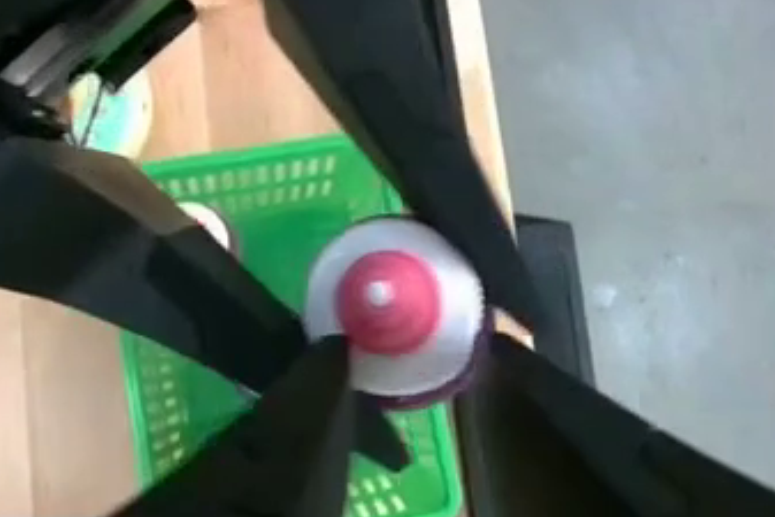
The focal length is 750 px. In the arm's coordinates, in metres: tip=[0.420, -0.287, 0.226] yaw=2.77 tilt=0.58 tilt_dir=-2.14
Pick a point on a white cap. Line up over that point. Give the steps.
White cap: at (433, 366)
Going straight down, the gripper lands at: (431, 371)
Gap right in the image: about -0.001 m
Gap up in the image: about 0.001 m
Image right, in the arm's axes = (cos(yaw), sin(yaw)) = (cos(2.77), sin(2.77)) = (-0.932, 0.363)
Image up, in the arm's axes = (-sin(yaw), cos(yaw)) = (-0.363, -0.932)
Move = gap right * image right + gap up * image up = -0.001 * (-0.932, 0.363) + 0.001 * (-0.363, -0.932) = (0.001, -0.001) m
Goal = tip + move = (0.420, -0.287) + (0.001, -0.001) = (0.421, -0.288) m
Length of the move = sqrt(0.001^2 + (-0.001)^2) = 0.001 m
Lined up already (within 0.02 m)? 0.001 < 0.02, so yes
